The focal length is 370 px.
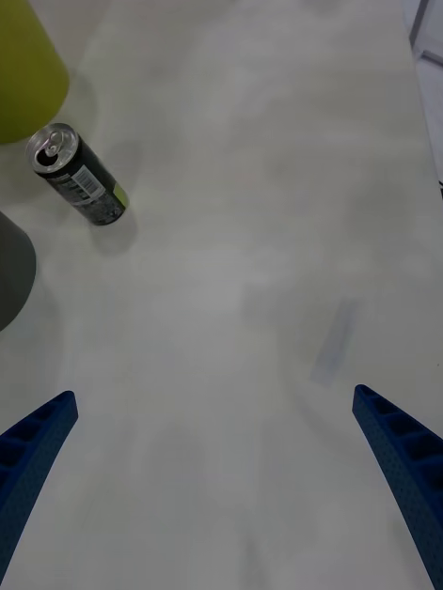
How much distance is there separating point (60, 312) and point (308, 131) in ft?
1.080

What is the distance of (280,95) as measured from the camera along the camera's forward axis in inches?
16.46

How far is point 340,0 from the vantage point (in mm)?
442

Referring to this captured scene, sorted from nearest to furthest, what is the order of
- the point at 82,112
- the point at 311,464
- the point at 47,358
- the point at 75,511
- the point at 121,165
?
1. the point at 311,464
2. the point at 75,511
3. the point at 47,358
4. the point at 121,165
5. the point at 82,112

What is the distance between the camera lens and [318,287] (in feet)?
1.132

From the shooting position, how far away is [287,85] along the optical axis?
421 mm

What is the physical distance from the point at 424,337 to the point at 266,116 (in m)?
0.284

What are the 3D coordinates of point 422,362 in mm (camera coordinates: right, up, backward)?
(169, -56, -309)

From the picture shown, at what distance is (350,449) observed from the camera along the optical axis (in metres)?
0.300

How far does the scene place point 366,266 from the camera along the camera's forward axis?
0.342m

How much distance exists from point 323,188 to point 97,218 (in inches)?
9.38

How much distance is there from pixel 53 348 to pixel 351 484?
307mm

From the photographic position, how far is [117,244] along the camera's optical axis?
1.320ft

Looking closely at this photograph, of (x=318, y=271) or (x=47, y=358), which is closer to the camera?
(x=318, y=271)

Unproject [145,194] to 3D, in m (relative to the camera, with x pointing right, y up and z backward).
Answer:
(-0.086, 0.113, -0.414)

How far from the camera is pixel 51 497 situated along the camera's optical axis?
1.102ft

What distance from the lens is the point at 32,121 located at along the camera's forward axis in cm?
46.6

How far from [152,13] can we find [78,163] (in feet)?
1.055

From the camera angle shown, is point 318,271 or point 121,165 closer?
point 318,271

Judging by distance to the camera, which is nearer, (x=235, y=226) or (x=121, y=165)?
(x=235, y=226)

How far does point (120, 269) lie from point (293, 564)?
0.307 metres

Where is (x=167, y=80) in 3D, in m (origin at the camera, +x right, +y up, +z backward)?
(-0.067, 0.269, -0.459)

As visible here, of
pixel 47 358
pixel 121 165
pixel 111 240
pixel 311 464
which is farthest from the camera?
pixel 121 165
